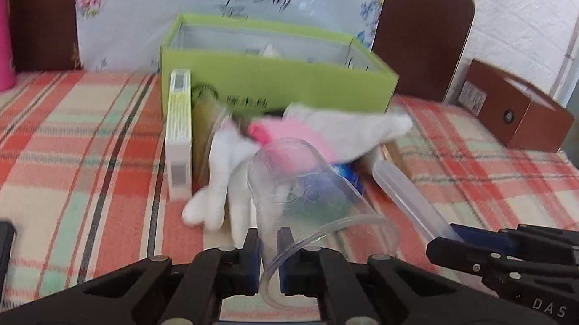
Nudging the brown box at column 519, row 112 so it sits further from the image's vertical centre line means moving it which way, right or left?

right

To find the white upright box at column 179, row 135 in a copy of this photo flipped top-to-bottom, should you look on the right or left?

left

